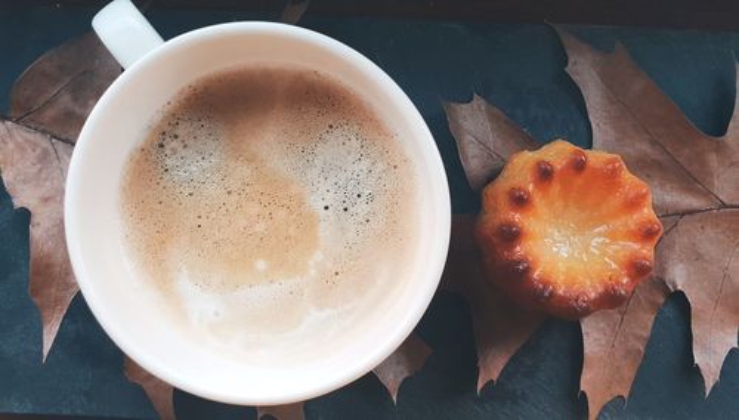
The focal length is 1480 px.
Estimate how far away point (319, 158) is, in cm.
36.7
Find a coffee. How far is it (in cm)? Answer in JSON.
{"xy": [271, 206], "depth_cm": 36.5}
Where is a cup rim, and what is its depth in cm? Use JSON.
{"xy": [191, 382], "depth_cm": 34.8}
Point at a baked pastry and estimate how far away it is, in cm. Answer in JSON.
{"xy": [568, 229], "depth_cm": 37.8}
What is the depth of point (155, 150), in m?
0.366
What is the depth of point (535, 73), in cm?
40.2
